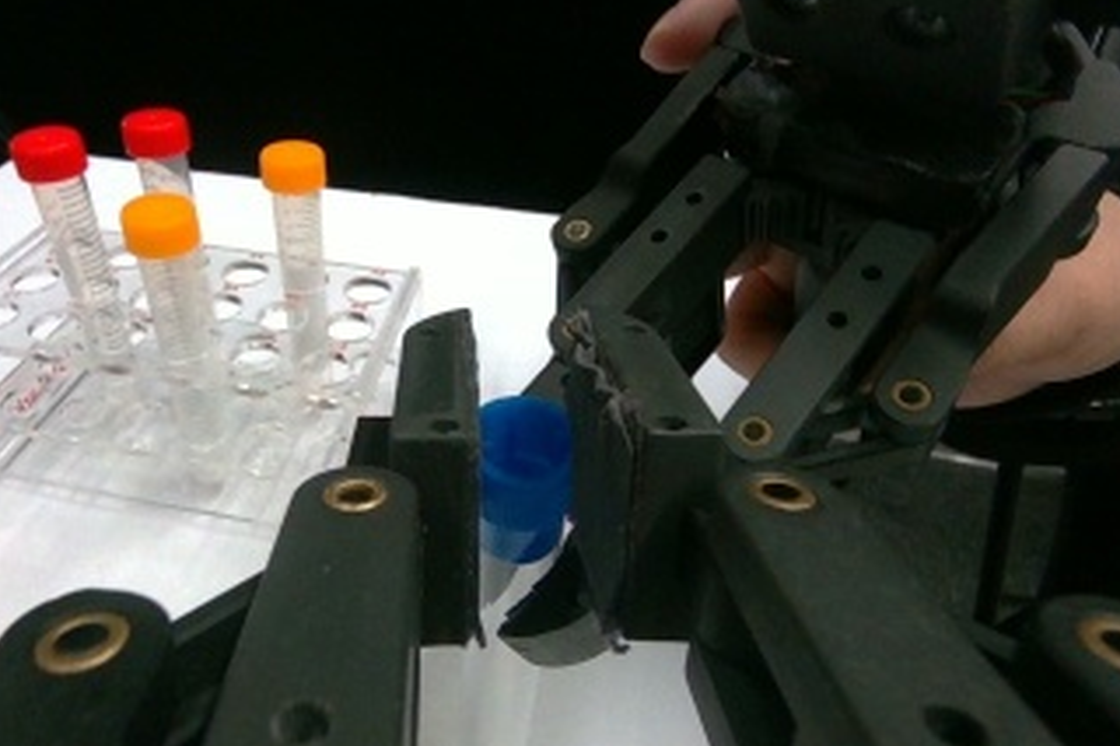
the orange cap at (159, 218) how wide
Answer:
It's about 2.0 cm across.
